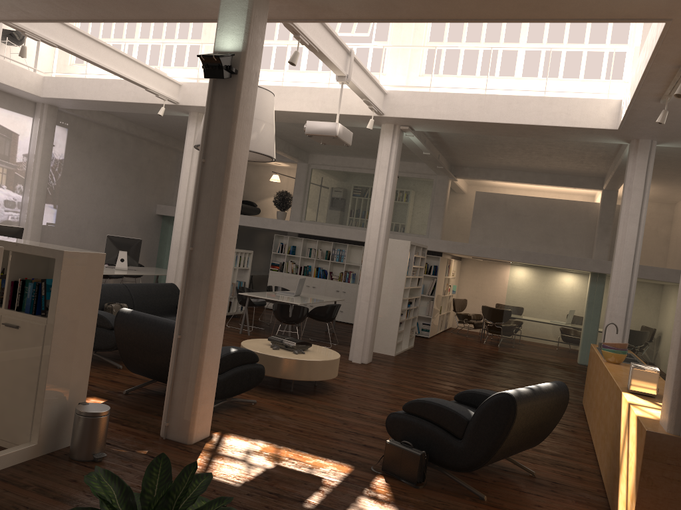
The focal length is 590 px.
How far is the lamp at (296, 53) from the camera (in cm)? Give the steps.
Opposite edges: (299, 41), (288, 63)
True span ≈ 33.4 cm
Apparent span = √((299 − 288)² + (63 − 41)²) = 25 px
Depth = focal length × true span ÷ apparent span = 590 × 33.4 ÷ 25 = 788.2 cm
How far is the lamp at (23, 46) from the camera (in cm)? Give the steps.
Opposite edges: (25, 35), (19, 57)
True span ≈ 34.9 cm
Apparent span = √((25 − 19)² + (57 − 35)²) = 23 px
Depth = focal length × true span ÷ apparent span = 590 × 34.9 ÷ 23 = 895.3 cm
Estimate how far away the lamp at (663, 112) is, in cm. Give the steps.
Opposite edges: (669, 98), (657, 122)
True span ≈ 37.7 cm
Apparent span = √((669 − 657)² + (122 − 98)²) = 27 px
Depth = focal length × true span ÷ apparent span = 590 × 37.7 ÷ 27 = 823.8 cm
